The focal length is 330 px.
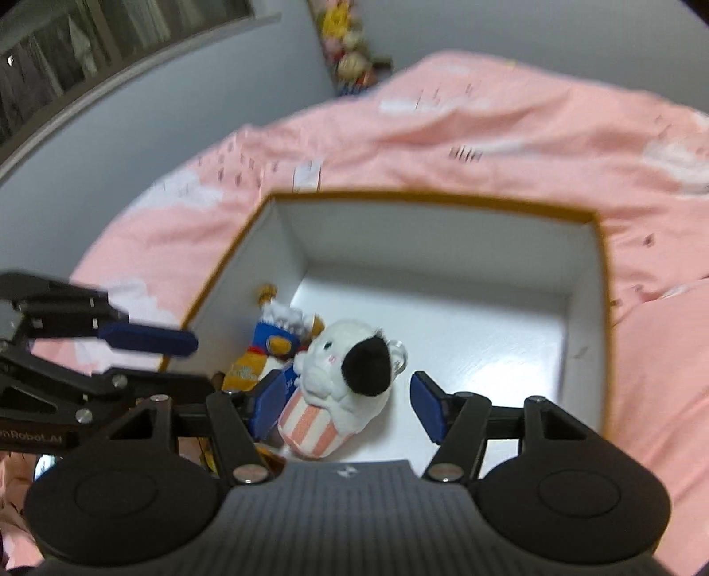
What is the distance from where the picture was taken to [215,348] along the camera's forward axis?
27.2 centimetres

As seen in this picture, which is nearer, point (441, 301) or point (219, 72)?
point (441, 301)

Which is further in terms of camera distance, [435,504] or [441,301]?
[441,301]

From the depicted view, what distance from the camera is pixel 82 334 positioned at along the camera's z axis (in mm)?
145

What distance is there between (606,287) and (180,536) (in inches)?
8.62

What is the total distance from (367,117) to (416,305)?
393 mm

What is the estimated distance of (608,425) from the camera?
115 mm

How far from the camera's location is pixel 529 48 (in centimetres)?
109.9

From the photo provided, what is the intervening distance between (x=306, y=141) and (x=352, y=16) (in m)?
1.50

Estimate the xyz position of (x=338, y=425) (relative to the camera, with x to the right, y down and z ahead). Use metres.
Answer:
(-0.007, 0.081, 0.202)

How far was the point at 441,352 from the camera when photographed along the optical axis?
277 mm

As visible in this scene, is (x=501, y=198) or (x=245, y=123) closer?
(x=501, y=198)

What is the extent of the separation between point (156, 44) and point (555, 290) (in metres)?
1.57

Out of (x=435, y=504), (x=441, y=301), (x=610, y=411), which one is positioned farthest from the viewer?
(x=441, y=301)

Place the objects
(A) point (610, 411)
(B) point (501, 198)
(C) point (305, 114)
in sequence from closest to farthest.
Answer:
(A) point (610, 411)
(B) point (501, 198)
(C) point (305, 114)

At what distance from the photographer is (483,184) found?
36.3cm

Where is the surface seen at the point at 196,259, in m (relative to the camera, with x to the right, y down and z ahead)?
(-0.172, -0.044, 0.346)

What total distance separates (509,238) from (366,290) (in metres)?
0.15

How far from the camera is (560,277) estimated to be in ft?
0.80

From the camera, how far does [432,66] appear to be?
779 millimetres

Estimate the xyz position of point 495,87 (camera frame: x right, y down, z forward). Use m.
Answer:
(0.287, -0.412, 0.508)

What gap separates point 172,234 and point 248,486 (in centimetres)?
39.3

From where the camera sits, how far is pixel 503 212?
0.731 ft
